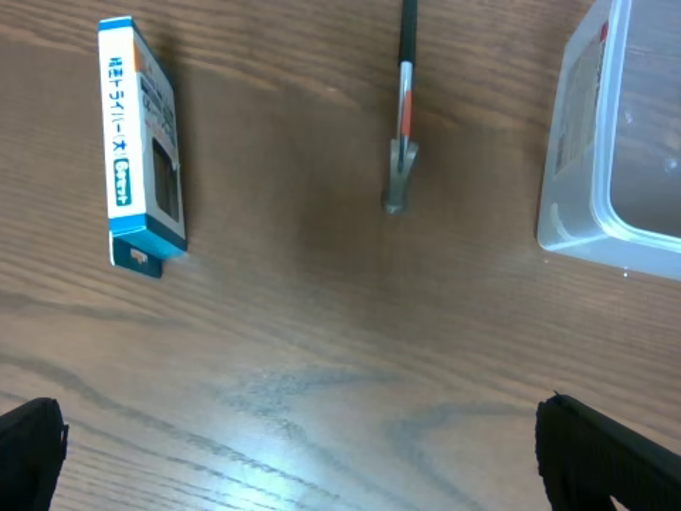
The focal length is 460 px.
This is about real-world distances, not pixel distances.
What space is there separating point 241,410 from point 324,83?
24.0 centimetres

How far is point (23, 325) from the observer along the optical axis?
0.996 feet

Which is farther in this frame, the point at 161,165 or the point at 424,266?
the point at 424,266

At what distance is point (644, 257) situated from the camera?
269mm

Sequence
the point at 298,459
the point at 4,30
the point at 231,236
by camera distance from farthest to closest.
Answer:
the point at 4,30, the point at 231,236, the point at 298,459

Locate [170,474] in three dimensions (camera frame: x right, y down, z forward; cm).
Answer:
(-11.0, 14.3, 29.1)

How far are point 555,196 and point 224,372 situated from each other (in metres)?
0.244

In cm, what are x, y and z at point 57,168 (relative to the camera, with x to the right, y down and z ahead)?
(-20.8, -6.4, 32.4)

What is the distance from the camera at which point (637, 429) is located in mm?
306

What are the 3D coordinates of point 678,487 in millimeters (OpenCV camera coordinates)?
(44, 31, 63)

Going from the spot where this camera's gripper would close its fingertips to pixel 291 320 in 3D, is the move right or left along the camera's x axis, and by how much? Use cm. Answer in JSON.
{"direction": "left", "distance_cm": 2.6}

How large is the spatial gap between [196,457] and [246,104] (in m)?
0.249

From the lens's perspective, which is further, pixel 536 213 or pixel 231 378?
pixel 536 213

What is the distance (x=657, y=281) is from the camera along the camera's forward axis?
0.323 meters

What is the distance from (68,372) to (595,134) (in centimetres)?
34.8

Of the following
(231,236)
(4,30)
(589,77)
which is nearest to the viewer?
(589,77)

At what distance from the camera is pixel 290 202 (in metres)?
0.325

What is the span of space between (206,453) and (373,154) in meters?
0.234

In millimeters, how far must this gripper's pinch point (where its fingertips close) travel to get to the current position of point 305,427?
219

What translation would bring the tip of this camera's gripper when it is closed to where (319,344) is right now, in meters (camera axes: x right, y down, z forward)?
(-0.007, 0.025, 0.213)

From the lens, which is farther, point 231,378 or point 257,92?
point 257,92

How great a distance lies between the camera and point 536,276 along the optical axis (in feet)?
1.054

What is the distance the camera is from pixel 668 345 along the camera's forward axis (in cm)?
31.6

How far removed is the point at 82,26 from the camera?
34.5 cm

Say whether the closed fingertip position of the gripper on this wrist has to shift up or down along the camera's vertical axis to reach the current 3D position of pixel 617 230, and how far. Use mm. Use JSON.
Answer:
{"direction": "up", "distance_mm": 46}

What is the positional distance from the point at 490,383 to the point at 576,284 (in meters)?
0.090

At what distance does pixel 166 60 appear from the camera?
0.341 metres
